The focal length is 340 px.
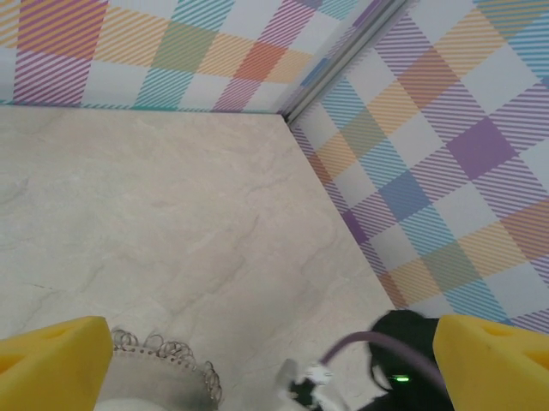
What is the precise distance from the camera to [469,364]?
0.079 meters

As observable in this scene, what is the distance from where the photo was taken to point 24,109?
461mm

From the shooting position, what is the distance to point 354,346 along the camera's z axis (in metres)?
0.595

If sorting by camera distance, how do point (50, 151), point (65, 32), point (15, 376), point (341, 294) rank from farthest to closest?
1. point (341, 294)
2. point (50, 151)
3. point (65, 32)
4. point (15, 376)

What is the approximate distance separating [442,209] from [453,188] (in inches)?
1.90

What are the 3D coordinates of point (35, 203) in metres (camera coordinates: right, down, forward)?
(-0.286, -0.004, 0.408)

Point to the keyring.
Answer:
(167, 349)

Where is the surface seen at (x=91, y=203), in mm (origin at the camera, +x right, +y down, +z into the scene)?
(-239, -4, 449)

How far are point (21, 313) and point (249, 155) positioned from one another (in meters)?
0.465

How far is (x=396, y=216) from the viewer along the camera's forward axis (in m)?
0.767

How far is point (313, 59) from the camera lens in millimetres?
746

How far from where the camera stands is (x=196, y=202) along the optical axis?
554 millimetres

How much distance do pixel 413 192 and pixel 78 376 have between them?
74.9 centimetres

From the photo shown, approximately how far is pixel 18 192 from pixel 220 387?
34.6cm

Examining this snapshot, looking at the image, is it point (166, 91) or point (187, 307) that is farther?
point (166, 91)

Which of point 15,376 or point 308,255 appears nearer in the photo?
point 15,376

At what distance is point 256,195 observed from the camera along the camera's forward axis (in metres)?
0.647

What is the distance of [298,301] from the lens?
1.882ft
